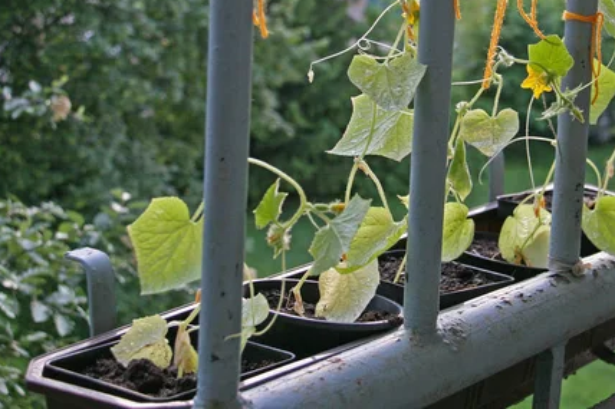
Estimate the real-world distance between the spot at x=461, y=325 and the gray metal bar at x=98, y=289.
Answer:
~0.30 metres
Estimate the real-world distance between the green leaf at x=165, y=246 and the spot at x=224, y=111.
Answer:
~0.19 metres
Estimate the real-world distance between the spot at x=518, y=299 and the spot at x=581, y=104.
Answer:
~0.20 metres
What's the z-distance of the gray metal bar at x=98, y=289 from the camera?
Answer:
~1.32 metres
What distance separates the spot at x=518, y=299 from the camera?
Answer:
~1.42 metres
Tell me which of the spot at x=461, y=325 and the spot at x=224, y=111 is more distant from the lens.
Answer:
the spot at x=461, y=325
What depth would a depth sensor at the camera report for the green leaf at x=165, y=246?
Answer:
~1.28 metres
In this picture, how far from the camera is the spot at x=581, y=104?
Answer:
~1.50 metres
